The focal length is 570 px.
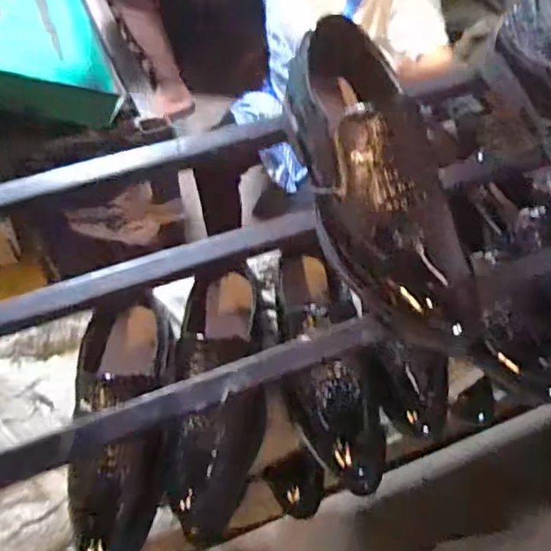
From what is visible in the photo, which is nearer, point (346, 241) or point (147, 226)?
point (346, 241)

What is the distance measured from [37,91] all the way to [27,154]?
10.4cm

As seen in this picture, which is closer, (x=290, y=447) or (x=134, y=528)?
(x=134, y=528)

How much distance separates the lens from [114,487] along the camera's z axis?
20.44 inches

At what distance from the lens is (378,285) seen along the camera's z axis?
41.1 cm

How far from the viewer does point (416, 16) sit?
1.06 meters

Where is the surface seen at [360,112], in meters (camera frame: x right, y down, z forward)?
(0.061, -0.115, 0.400)

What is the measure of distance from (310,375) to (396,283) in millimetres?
197

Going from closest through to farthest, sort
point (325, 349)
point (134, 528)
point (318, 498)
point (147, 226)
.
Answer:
1. point (325, 349)
2. point (134, 528)
3. point (318, 498)
4. point (147, 226)

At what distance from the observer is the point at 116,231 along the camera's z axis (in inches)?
42.31

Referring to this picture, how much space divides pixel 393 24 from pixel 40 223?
2.458ft

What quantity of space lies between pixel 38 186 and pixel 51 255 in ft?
1.98

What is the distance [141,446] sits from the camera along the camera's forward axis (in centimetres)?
52.2

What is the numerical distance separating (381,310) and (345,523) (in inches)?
39.01

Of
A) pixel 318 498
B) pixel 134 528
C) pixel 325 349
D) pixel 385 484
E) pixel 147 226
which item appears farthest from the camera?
pixel 385 484

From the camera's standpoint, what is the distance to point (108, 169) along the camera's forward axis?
1.603ft

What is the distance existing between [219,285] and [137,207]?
1.549 ft

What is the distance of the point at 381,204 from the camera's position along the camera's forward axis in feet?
1.32

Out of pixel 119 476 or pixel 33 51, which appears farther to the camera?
pixel 33 51

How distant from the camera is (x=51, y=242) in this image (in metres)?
1.02

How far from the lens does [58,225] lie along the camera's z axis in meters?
1.02

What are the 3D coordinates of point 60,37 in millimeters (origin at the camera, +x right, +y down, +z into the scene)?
(-369, -409, 996)

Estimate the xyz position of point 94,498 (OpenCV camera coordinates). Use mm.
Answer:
(-167, 206, 524)
